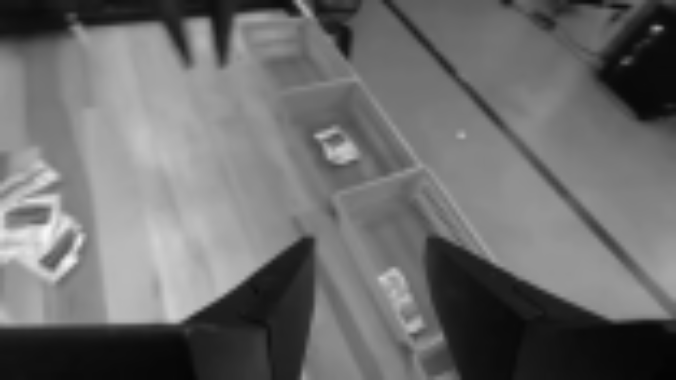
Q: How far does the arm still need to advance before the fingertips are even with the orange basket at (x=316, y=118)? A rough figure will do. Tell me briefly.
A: Close to 14 inches.
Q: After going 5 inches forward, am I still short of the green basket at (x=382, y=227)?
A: yes
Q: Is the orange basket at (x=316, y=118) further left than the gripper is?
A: yes
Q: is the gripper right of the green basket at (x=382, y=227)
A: no
